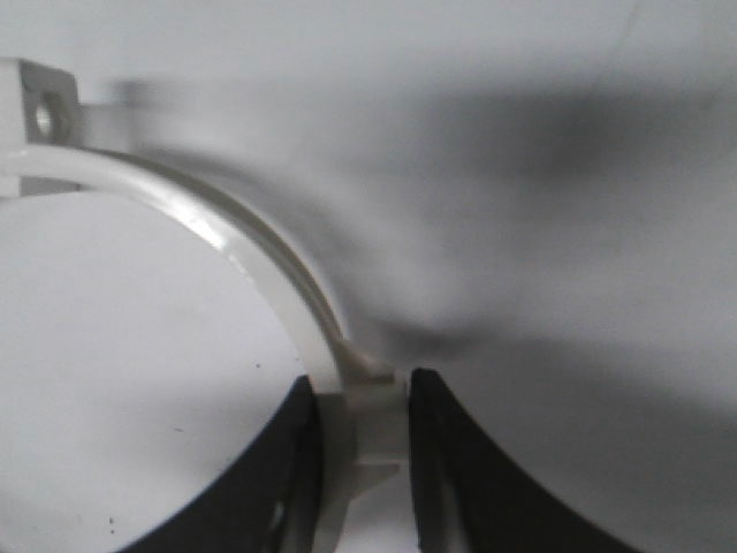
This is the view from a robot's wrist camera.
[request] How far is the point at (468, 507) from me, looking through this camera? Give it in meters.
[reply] 0.069 meters
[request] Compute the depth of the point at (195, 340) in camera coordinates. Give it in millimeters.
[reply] 143 millimeters
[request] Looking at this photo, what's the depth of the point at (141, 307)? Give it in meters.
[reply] 0.142 meters
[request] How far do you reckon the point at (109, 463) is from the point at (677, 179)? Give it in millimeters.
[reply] 155 millimeters
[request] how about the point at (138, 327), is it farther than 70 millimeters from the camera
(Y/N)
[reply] Y
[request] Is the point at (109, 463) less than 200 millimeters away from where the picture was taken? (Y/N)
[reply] Y
